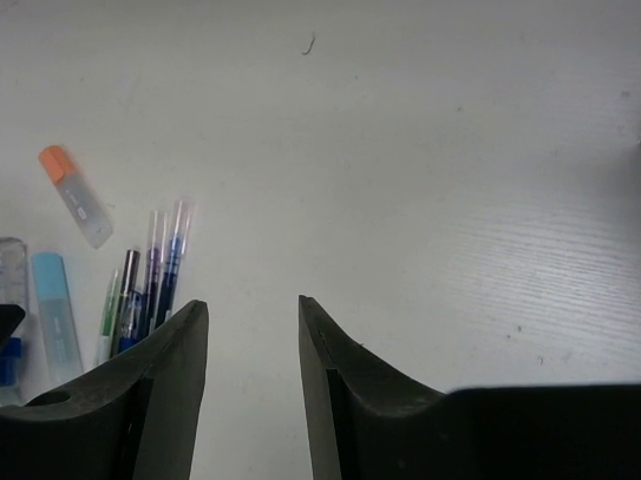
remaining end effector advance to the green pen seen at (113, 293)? About 13.1 centimetres along the axis.
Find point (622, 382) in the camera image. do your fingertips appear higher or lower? The fingertips are higher in the camera image.
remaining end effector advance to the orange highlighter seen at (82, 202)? About 20.6 centimetres along the axis.
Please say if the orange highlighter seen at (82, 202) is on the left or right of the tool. For the orange highlighter seen at (82, 202), it's left.
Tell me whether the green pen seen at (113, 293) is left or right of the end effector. Left, no doubt.
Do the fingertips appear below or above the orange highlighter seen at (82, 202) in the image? The fingertips appear below the orange highlighter seen at (82, 202) in the image.
